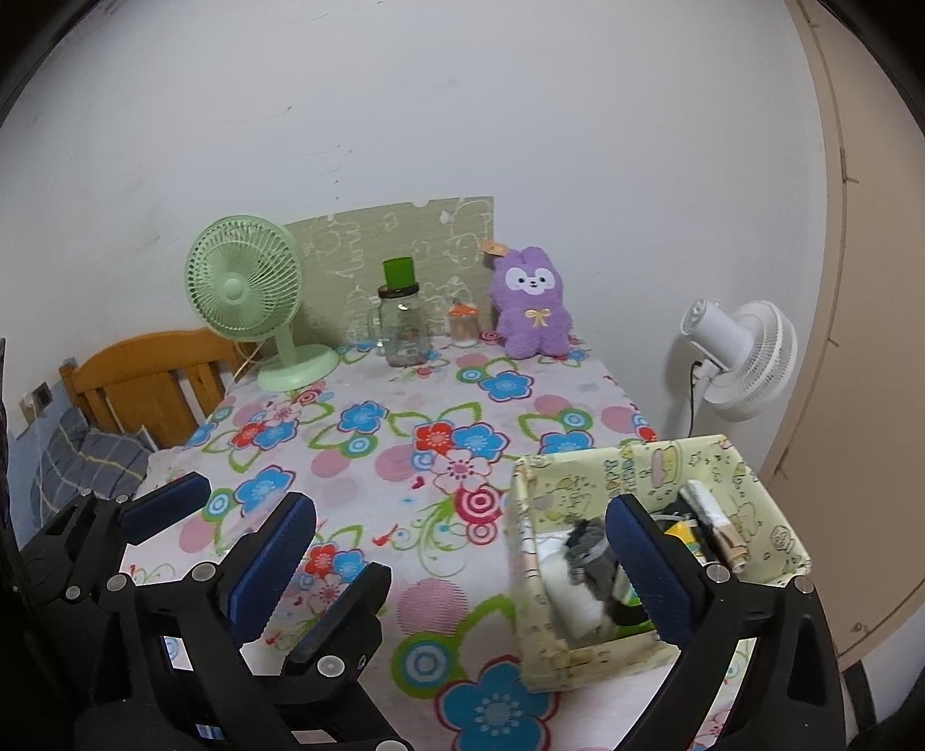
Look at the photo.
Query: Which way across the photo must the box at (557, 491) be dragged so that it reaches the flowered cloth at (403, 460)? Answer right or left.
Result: left
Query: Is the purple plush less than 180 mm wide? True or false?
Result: true
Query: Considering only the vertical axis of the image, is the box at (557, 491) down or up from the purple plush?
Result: down
